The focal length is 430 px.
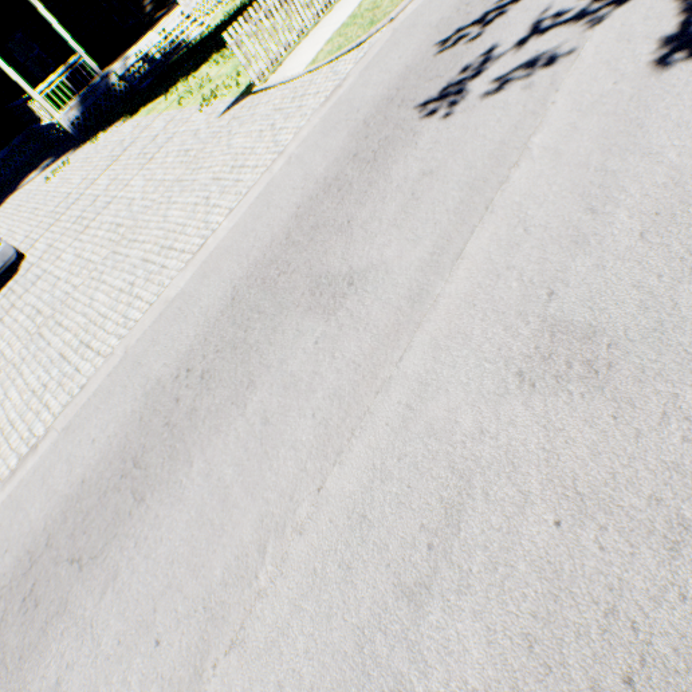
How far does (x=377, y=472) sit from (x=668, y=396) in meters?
2.18

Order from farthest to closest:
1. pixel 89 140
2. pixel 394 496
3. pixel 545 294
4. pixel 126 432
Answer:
pixel 89 140 → pixel 126 432 → pixel 545 294 → pixel 394 496

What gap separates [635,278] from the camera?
130 inches

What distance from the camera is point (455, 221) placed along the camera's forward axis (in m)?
4.69

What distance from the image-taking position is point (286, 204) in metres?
6.77

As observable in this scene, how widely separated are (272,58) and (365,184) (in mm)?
7203

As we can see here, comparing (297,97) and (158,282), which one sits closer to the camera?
(158,282)

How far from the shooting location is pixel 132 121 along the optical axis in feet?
51.8

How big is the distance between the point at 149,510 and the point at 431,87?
22.7 feet

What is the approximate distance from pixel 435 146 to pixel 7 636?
7.37 meters

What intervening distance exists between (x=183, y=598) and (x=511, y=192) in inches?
198

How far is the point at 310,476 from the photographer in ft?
12.6

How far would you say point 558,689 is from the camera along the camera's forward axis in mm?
2317

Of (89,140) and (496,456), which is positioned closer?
(496,456)

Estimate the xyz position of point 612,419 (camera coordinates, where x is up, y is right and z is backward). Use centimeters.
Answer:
(-50, 185, -287)

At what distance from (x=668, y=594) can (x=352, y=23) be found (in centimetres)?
1172

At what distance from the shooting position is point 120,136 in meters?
15.4

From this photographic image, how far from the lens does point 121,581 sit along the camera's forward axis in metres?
4.29

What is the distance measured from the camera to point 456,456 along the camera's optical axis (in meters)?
3.28

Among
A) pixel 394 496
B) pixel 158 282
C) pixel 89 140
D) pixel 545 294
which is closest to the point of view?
pixel 394 496

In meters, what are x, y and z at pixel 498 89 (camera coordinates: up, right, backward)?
(3.50, 2.08, -5.65)

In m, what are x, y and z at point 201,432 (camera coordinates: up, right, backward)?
(-0.95, -1.58, -4.87)

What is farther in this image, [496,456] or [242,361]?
[242,361]
